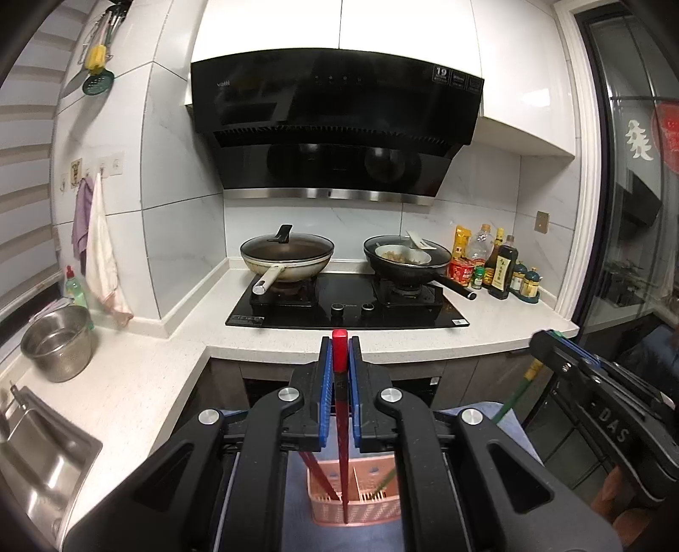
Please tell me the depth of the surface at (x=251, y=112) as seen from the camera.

62.8 cm.

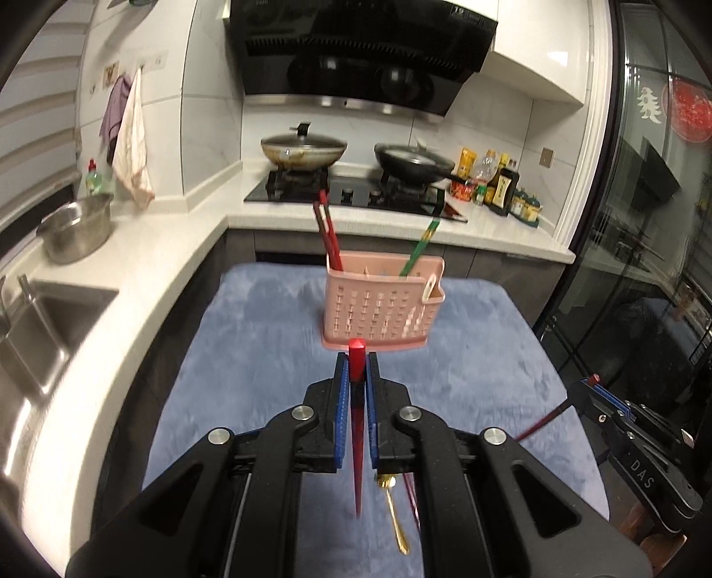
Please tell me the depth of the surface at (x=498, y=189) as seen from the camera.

104.8 cm.

